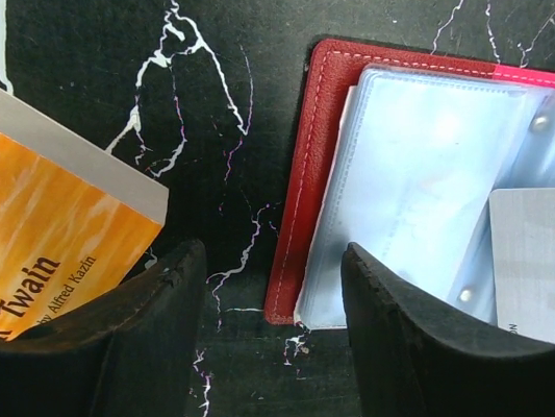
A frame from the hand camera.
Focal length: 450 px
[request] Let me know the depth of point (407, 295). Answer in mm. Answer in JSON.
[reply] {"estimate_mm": 96}
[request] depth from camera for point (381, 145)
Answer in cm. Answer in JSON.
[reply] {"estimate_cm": 13.8}
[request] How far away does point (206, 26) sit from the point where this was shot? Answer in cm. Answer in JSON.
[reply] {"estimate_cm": 12.1}
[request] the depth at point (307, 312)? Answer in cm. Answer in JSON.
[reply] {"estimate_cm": 17.4}
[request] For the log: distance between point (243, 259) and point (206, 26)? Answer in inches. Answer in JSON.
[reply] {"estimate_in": 3.1}
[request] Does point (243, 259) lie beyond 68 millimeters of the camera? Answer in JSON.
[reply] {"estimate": true}
